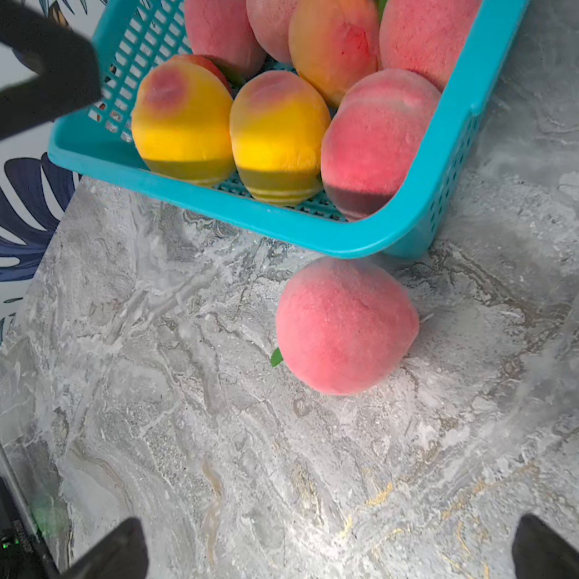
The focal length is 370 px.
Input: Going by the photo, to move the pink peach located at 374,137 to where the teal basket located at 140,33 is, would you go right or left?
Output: Left
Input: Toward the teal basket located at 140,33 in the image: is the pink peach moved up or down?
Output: Up
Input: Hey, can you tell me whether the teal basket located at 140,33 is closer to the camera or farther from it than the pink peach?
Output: Farther
